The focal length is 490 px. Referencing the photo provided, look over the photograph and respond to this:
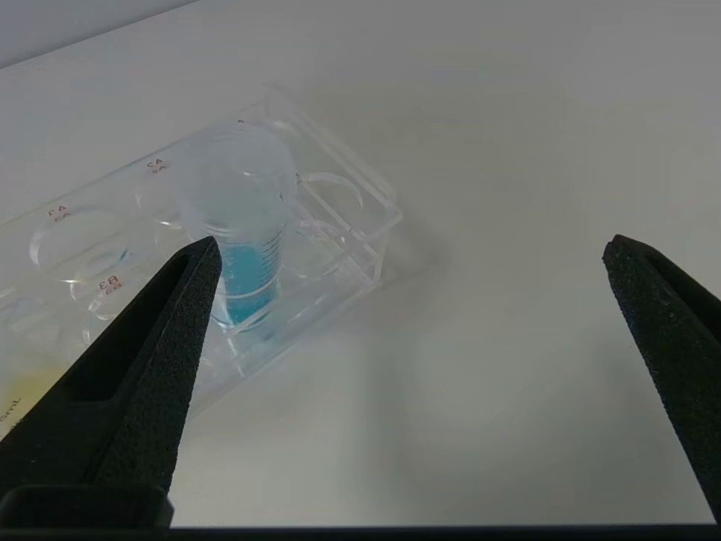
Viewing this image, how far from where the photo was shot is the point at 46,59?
12.51 inches

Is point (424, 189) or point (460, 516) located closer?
point (460, 516)

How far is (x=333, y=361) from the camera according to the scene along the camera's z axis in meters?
0.23

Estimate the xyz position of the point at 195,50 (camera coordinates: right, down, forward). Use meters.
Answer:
(-0.114, -0.152, 0.336)

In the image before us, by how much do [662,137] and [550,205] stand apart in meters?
0.12

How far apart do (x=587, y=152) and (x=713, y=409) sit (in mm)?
280

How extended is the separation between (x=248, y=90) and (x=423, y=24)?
155 millimetres

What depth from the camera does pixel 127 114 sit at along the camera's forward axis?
0.30 m

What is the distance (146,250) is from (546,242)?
221mm

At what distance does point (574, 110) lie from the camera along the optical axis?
34.3 cm

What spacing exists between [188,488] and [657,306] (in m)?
0.18

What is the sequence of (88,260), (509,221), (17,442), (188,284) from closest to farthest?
(17,442) < (188,284) < (88,260) < (509,221)

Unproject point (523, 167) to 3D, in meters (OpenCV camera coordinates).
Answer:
(0.106, -0.066, 0.308)

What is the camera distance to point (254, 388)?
22.2cm

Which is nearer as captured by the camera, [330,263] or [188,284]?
[188,284]

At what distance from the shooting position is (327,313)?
0.800ft

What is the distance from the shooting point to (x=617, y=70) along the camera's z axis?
37.3 centimetres

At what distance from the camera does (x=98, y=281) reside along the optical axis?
243mm

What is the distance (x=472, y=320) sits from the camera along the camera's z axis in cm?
24.9

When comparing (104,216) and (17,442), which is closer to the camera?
(17,442)

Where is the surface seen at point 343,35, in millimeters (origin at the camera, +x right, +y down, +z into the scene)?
(-12, -175, 360)

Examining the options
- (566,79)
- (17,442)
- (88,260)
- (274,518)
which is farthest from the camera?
(566,79)

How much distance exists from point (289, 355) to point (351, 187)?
0.11 m
